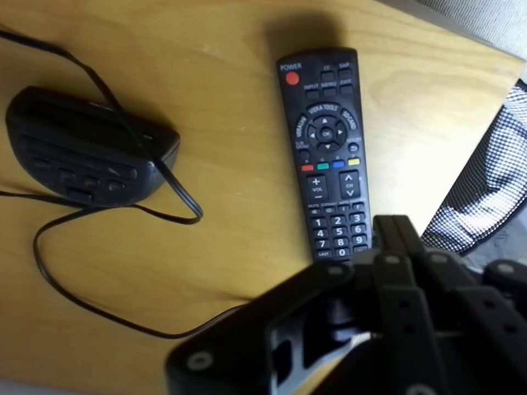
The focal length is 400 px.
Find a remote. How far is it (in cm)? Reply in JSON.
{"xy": [327, 157], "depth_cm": 27.6}
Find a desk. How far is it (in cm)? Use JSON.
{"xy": [227, 142], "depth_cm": 29.0}
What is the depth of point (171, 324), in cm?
39.1
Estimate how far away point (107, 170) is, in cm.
26.1
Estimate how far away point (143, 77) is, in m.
0.267
